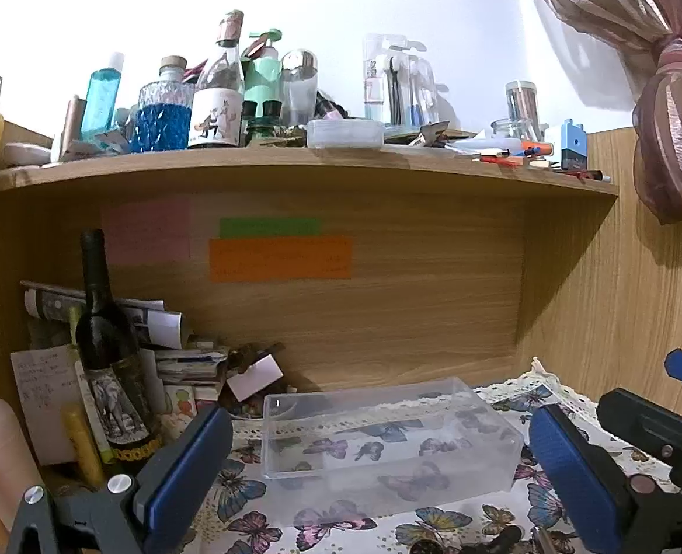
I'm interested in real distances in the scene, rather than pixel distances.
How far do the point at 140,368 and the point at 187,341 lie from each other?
12.2 centimetres

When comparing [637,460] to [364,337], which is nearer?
[637,460]

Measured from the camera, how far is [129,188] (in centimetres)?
36.2

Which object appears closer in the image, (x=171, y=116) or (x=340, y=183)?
(x=171, y=116)

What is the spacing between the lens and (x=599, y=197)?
40.3 cm

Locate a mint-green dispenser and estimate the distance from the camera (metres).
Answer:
(263, 77), 0.395 metres

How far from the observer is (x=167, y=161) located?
0.27 metres

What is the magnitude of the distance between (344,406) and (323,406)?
0.03 metres

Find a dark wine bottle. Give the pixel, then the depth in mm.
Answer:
(103,347), 293 mm

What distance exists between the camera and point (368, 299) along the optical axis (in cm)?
54.6

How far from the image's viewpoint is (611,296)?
0.39 m

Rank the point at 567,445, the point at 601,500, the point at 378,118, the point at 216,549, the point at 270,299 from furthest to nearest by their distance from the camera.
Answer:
the point at 270,299
the point at 378,118
the point at 216,549
the point at 567,445
the point at 601,500

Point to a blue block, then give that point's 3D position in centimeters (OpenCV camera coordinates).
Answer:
(573,148), at (32.2, -19.2, 40.9)

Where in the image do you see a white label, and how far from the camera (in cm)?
(218, 98), 29.3 cm

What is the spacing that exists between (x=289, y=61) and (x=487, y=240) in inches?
16.58

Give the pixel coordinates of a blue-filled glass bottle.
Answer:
(163,118)

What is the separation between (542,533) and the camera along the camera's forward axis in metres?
0.23

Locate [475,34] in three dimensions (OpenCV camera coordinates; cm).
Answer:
(23.7, -47.1, 53.5)

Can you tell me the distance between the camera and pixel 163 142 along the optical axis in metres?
0.30

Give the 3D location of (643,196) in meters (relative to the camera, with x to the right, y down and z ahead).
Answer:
(0.320, -0.097, 0.279)

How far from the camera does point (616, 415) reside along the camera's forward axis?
103 millimetres

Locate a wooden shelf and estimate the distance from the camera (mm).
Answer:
[299, 164], 292 mm

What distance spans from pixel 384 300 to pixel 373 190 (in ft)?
0.56
